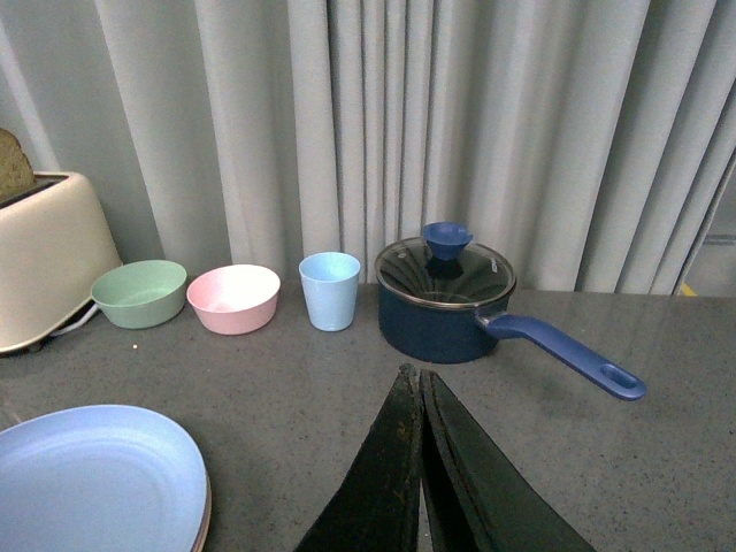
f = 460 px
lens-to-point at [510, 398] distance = 19 inches.
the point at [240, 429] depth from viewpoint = 18 inches.
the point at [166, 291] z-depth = 26 inches.
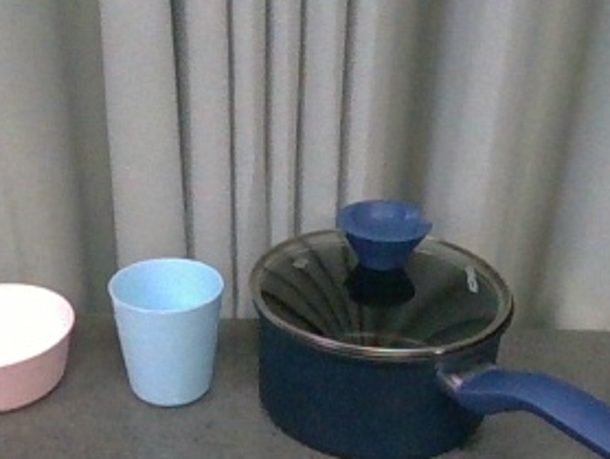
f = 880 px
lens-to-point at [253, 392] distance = 24 inches.
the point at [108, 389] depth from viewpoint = 24 inches.
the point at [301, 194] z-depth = 26 inches.
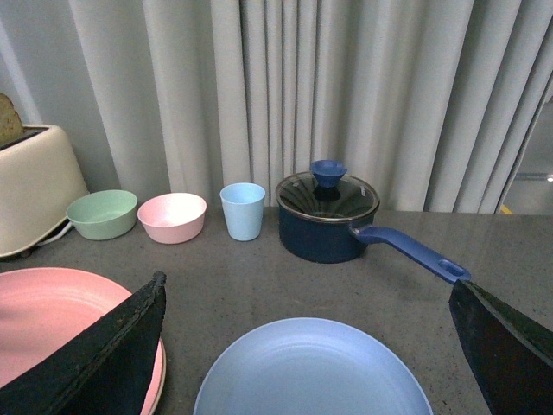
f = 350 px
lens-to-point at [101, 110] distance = 24 inches.
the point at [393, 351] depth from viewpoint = 16 inches.
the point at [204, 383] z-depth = 13 inches.
